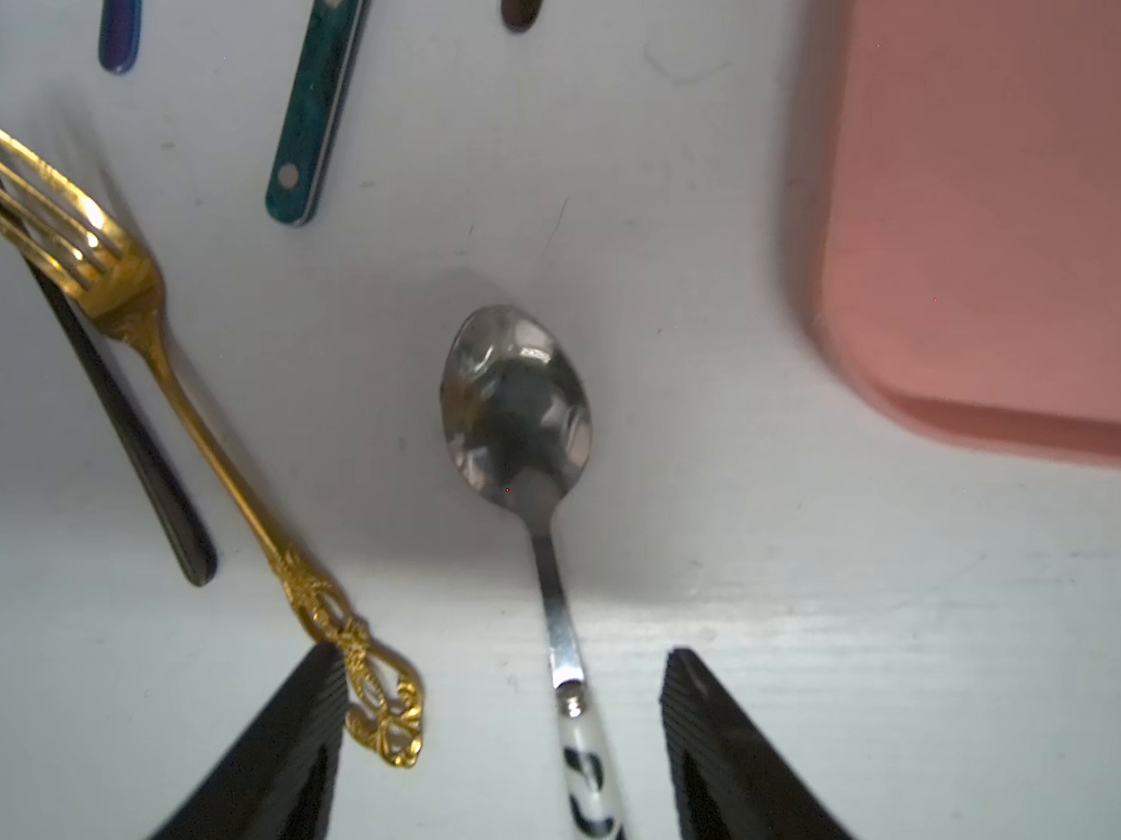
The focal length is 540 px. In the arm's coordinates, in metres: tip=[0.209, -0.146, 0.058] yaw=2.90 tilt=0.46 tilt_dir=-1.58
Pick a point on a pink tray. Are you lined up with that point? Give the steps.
Pink tray: at (1050, 270)
Where the gripper would land: (530, 557)
Error right in the picture ≈ 0.122 m
Error up in the picture ≈ 0.070 m
Picture right, in the arm's axes = (cos(yaw), sin(yaw)) = (cos(2.90), sin(2.90)) = (-0.971, 0.239)
Picture up, in the arm's axes = (-sin(yaw), cos(yaw)) = (-0.239, -0.971)
Move = error right × picture right + error up × picture up = 0.122 × (-0.971, 0.239) + 0.070 × (-0.239, -0.971) = (-0.135, -0.039) m
Target = tip + move = (0.209, -0.146) + (-0.135, -0.039) = (0.074, -0.185) m
Length of the move = √((-0.135)² + (-0.039)²) = 0.141 m
Lined up (within 0.02 m)? 0.141 ≥ 0.02, so no
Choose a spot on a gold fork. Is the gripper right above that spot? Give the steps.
Gold fork: at (95, 261)
Where the gripper would land: (530, 557)
Error right in the picture ≈ -0.127 m
Error up in the picture ≈ 0.079 m
Picture right, in the arm's axes = (cos(yaw), sin(yaw)) = (cos(2.90), sin(2.90)) = (-0.971, 0.239)
Picture up, in the arm's axes = (-sin(yaw), cos(yaw)) = (-0.239, -0.971)
Move = error right × picture right + error up × picture up = -0.127 × (-0.971, 0.239) + 0.079 × (-0.239, -0.971) = (0.104, -0.107) m
Target = tip + move = (0.209, -0.146) + (0.104, -0.107) = (0.313, -0.253) m
Length of the move = √(0.104² + (-0.107)²) = 0.149 m
Lined up (within 0.02 m)? 0.149 ≥ 0.02, so no
